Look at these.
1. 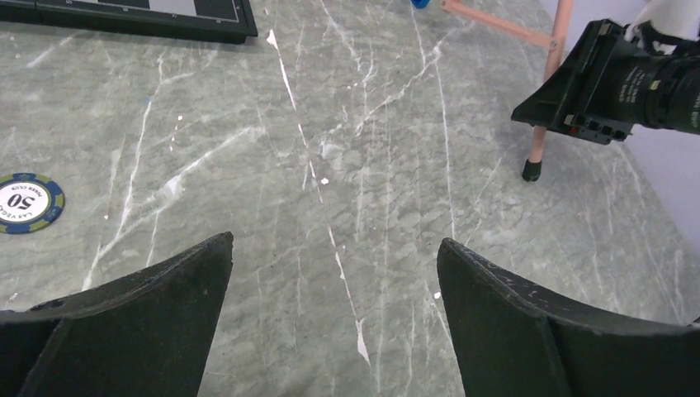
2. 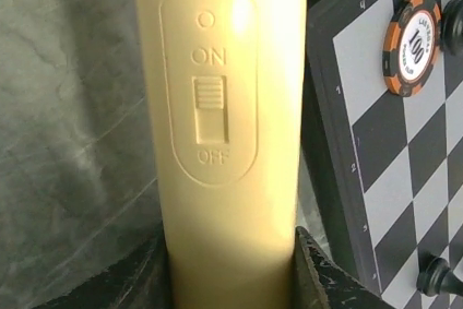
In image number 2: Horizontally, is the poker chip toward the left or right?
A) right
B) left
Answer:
A
